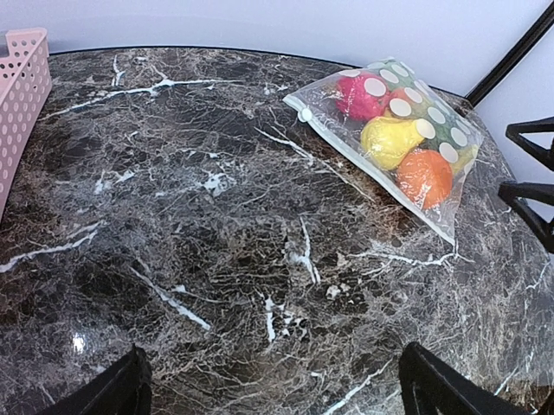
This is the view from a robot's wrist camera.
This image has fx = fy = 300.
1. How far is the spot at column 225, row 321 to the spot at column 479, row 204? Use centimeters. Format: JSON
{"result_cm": 46.3}
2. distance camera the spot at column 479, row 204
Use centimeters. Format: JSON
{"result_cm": 43.2}
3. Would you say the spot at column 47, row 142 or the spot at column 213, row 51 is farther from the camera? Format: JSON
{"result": "spot at column 213, row 51"}
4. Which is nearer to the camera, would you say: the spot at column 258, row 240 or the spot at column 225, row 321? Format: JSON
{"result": "spot at column 225, row 321"}
